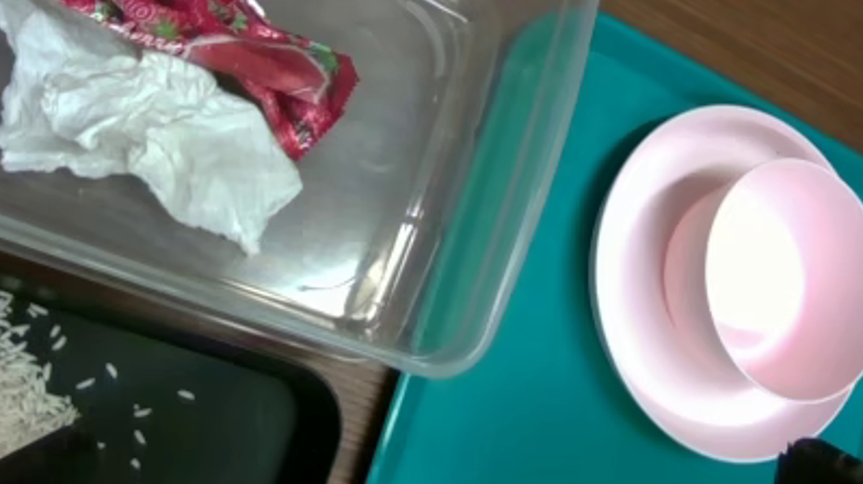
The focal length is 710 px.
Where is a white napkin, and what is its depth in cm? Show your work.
Position in the image: (117, 109)
Edges: (36, 169), (122, 42)
Size in the image = √((122 - 36)² + (169 - 42)²) = 153 px
True size ≈ 5.6 cm
Depth = focal length × true size / size in the image = 710 × 5.6 / 153 = 26.0 cm
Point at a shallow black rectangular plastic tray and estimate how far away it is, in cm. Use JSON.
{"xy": [236, 454], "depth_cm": 29.1}
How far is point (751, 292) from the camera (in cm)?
39.4
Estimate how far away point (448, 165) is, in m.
0.335
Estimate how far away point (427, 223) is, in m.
0.330
